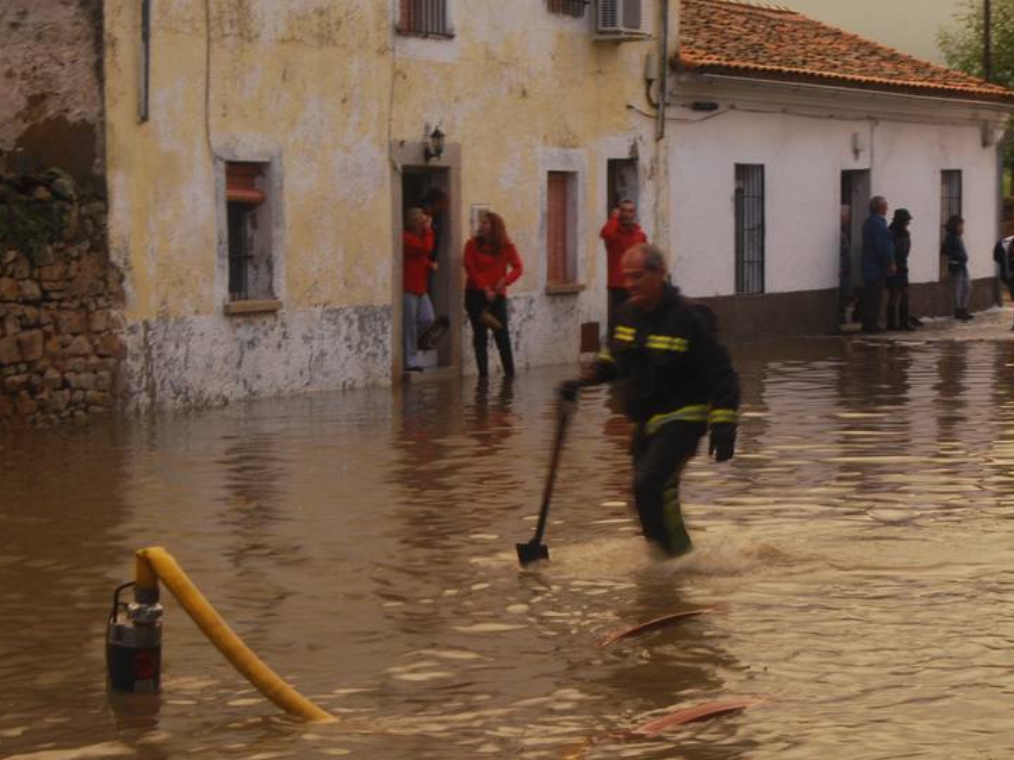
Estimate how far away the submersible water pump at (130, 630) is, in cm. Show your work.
Edge pixels: (135, 582), (131, 694)
True size: about 37.9 cm
Apparent size = sqrt((135 - 131)^2 + (694 - 582)^2) = 112 px
Focal length: about 2350 px
Distance = focal length * true size / apparent size = 2350 * 37.9 / 112 = 795.2 cm
